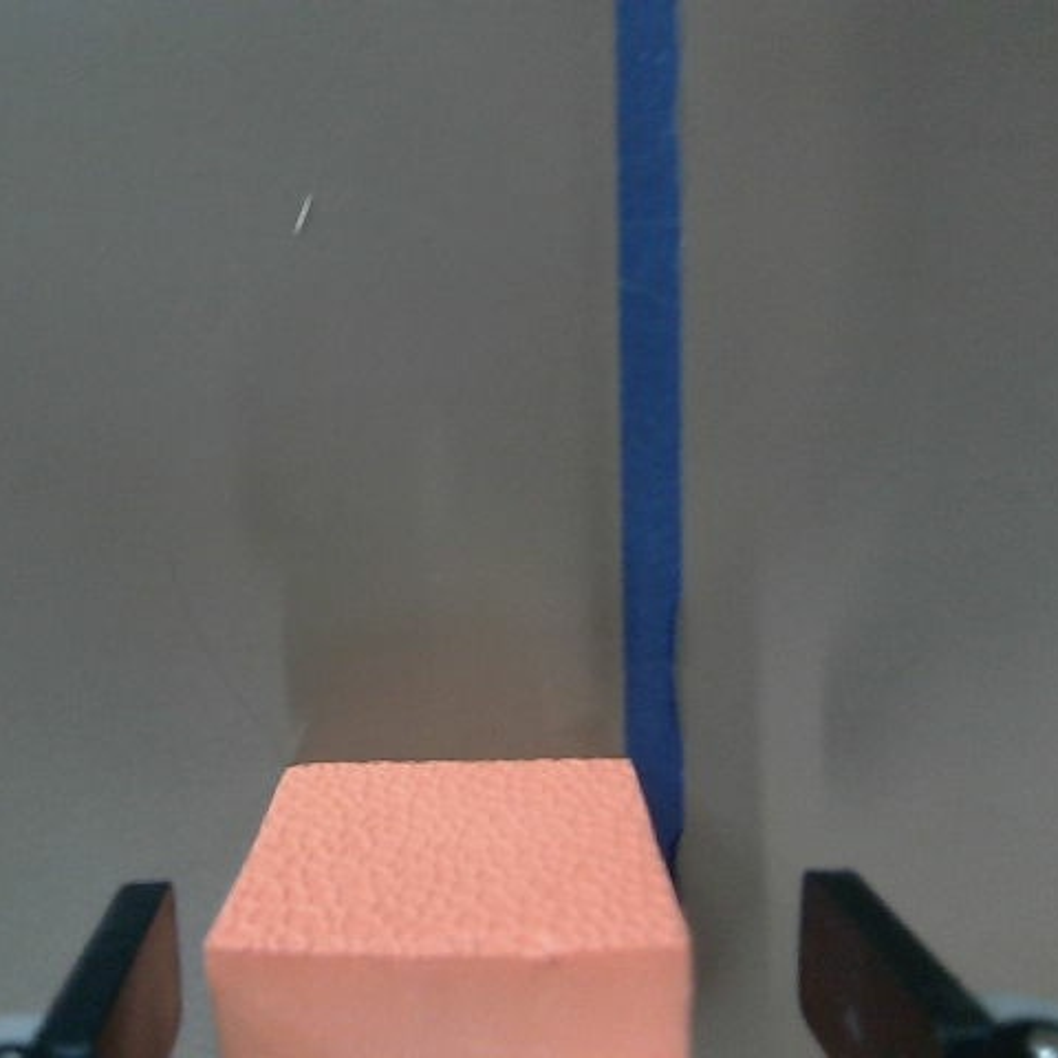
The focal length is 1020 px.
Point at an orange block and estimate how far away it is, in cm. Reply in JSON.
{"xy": [437, 909], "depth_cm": 12.9}
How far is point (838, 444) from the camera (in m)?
0.166
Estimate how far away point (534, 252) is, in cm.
16.5
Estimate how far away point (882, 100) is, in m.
0.159
